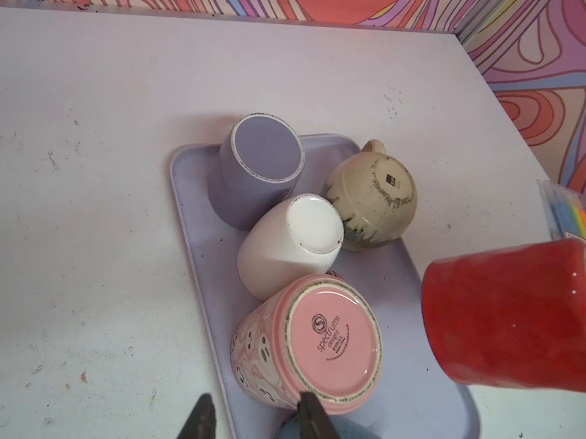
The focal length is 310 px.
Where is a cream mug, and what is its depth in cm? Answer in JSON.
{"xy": [370, 190], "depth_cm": 31.0}
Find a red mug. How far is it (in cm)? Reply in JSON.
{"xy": [523, 319], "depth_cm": 17.6}
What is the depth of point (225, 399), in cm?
27.4
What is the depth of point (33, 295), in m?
0.267
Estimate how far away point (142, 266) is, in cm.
30.3
